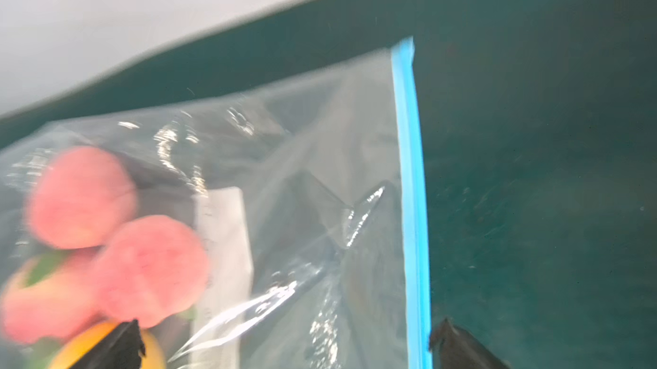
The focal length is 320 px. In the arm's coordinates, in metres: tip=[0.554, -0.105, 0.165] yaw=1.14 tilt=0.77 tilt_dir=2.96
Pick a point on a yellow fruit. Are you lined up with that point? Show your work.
Yellow fruit: at (151, 366)
Where the gripper would land if lowered straight down: (338, 296)
Error right in the image ≈ -0.142 m
Error up in the image ≈ -0.048 m
Image right, in the arm's axes = (cos(yaw), sin(yaw)) = (cos(1.14), sin(1.14)) = (0.418, 0.909)
Image up, in the arm's axes = (-sin(yaw), cos(yaw)) = (-0.909, 0.418)
Move = error right × image right + error up × image up = -0.142 × (0.418, 0.909) + (-0.048) × (-0.909, 0.418) = (-0.016, -0.149) m
New position = tip + move = (0.554, -0.105) + (-0.016, -0.149) = (0.538, -0.254) m
Length of the move = √((-0.016)² + (-0.149)²) = 0.150 m
Lined up (within 0.02 m)? 0.150 ≥ 0.02, so no
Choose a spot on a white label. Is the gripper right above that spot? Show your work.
White label: at (229, 283)
Where the gripper would land if lowered straight down: (338, 296)
Error right in the image ≈ -0.085 m
Error up in the image ≈ 0.007 m
Image right, in the arm's axes = (cos(yaw), sin(yaw)) = (cos(1.14), sin(1.14)) = (0.418, 0.909)
Image up, in the arm's axes = (-sin(yaw), cos(yaw)) = (-0.909, 0.418)
Move = error right × image right + error up × image up = -0.085 × (0.418, 0.909) + 0.007 × (-0.909, 0.418) = (-0.042, -0.074) m
New position = tip + move = (0.554, -0.105) + (-0.042, -0.074) = (0.512, -0.179) m
Length of the move = √((-0.042)² + (-0.074)²) = 0.085 m
Lined up (within 0.02 m)? 0.085 ≥ 0.02, so no
